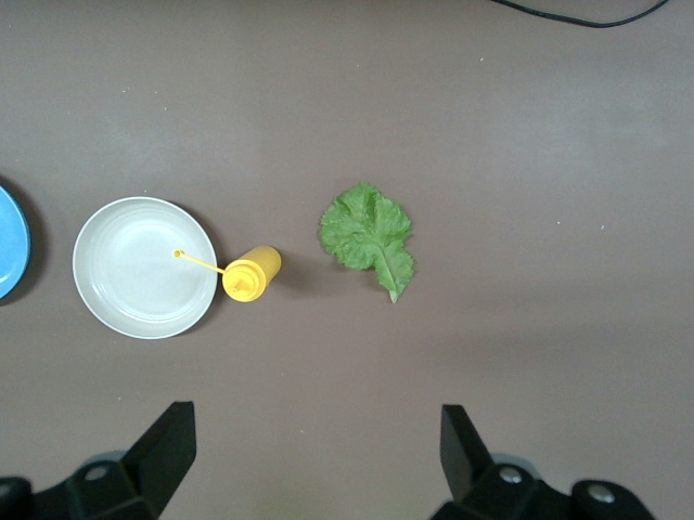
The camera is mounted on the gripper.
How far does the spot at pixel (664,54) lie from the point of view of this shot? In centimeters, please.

56

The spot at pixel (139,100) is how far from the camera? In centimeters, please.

56

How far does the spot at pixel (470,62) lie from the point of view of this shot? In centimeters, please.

56

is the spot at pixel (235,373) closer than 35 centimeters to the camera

no

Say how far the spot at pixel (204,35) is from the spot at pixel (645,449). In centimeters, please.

88

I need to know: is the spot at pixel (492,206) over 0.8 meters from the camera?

no

